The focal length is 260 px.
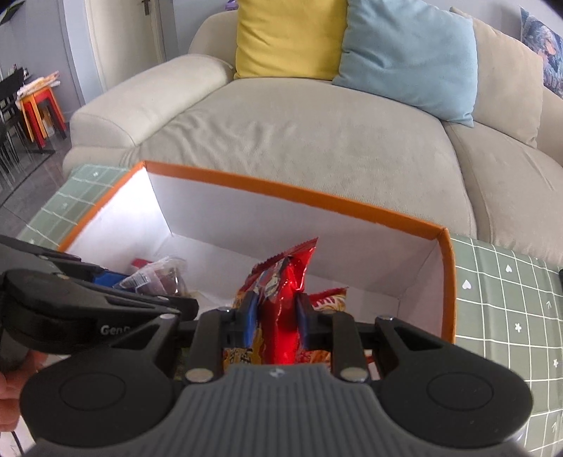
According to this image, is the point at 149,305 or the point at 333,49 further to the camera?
the point at 333,49

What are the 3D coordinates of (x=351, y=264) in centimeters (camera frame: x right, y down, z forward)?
(7.0, 2.6, 24.2)

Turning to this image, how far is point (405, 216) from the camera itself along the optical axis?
18.3 cm

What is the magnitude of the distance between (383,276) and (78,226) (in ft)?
0.931

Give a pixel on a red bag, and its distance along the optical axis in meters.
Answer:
(285,281), 0.138 meters

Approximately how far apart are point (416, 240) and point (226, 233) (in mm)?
185

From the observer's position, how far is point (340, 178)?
0.401 m

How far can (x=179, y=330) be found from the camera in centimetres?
8.2

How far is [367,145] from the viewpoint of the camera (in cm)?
45.3

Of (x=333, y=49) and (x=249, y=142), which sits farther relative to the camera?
(x=333, y=49)

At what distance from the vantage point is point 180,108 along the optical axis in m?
0.650

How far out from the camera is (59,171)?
4.268 ft

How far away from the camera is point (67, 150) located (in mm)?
1471

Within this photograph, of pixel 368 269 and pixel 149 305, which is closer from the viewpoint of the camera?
pixel 149 305

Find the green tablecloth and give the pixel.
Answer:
[510,299]

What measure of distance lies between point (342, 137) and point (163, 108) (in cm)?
47.7

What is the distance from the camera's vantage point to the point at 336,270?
257mm

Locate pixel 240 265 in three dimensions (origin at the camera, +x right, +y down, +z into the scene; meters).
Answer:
(-0.040, 0.031, 0.287)

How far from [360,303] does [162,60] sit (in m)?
2.890
